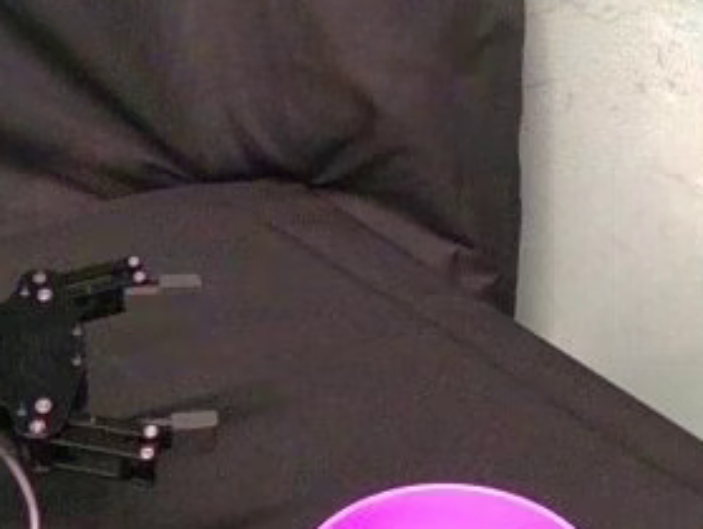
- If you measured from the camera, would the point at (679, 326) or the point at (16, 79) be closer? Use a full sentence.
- The nearer to the camera, of the point at (679, 326) and the point at (16, 79), is the point at (16, 79).
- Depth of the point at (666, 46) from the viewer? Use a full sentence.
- Seen from the camera, the point at (666, 46) lies at a depth of 858 mm.
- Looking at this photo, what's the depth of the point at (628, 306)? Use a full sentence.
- The z-distance from the camera to the point at (628, 306) is 978 mm.
